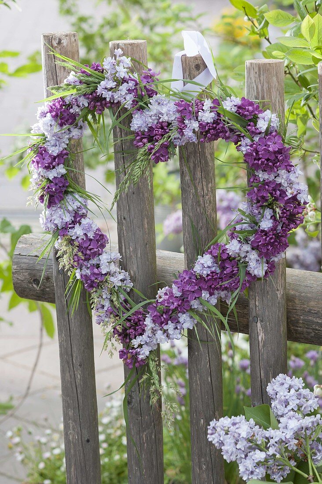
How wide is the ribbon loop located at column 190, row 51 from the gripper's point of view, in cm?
approximately 5.7 centimeters
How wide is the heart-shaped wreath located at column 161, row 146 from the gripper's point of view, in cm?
approximately 36.3 centimeters
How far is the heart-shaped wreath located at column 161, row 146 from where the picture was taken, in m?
approximately 1.203 meters
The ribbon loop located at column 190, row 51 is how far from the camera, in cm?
approximately 121.0 centimeters
